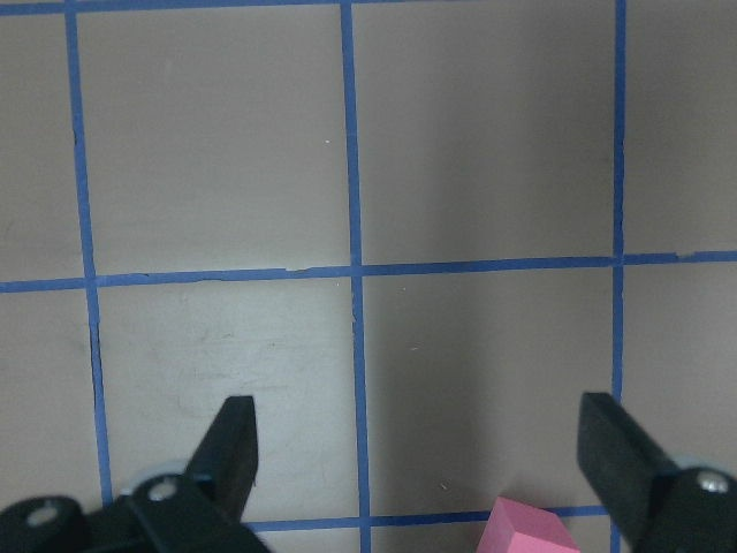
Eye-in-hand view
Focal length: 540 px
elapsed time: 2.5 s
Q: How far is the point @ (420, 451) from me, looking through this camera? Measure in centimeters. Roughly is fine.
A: 50
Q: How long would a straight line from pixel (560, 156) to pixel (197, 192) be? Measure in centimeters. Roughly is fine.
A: 32
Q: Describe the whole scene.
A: A flat, light grey-beige surface is marked with a grid of blue lines. Two dark gripper fingers reach in from the lower left and lower right corners. A pink block-like object sits at the bottom edge, between the fingers and nearer the right one.
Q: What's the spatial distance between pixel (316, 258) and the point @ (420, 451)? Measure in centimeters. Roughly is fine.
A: 20
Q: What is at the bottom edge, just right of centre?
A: It is a pink, block-like object, partly cut off by the edge of the picture.
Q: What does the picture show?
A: It shows a pale surface with a blue grid, two black gripper fingers and a pink block-like object partly in view.
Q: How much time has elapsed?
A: 2.5 seconds
